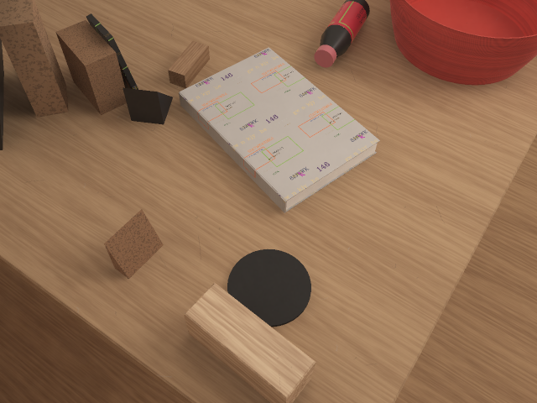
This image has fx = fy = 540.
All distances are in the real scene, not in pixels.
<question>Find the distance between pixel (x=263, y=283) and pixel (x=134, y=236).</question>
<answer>149 millimetres.</answer>
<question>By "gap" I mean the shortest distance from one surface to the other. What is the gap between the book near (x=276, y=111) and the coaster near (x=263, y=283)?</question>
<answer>54 millimetres.</answer>
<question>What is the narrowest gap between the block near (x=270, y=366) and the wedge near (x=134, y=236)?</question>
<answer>94 millimetres.</answer>
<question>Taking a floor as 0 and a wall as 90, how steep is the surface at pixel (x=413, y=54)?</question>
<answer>70 deg.</answer>
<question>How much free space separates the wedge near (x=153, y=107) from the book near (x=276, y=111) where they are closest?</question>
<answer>14 millimetres.</answer>
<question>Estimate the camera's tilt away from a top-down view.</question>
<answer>35 deg.</answer>
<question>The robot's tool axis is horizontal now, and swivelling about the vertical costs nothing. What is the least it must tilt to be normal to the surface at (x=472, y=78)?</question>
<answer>20 deg.</answer>
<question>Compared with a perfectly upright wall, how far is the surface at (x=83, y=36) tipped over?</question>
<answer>90 deg.</answer>
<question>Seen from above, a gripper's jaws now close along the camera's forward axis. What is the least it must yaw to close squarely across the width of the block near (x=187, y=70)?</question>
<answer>65 deg.</answer>
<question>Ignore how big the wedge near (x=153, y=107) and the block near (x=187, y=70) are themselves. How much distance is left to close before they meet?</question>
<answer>23 millimetres.</answer>
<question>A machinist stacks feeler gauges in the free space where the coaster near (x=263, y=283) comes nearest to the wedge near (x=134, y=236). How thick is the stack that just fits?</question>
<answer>87 millimetres.</answer>
